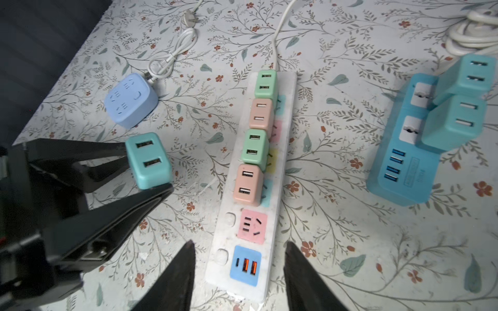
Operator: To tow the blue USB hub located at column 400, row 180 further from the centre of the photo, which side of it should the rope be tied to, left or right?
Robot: right
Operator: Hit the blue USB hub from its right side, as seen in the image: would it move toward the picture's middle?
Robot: yes
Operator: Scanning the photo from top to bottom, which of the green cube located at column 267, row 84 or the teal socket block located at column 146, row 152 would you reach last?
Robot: the teal socket block
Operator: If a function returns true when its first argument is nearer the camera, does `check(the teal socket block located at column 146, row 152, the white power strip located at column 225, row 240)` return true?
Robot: yes
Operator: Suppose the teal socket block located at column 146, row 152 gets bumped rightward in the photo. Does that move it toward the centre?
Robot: yes
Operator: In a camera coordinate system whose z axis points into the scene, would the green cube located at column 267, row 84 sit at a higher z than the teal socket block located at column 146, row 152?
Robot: yes
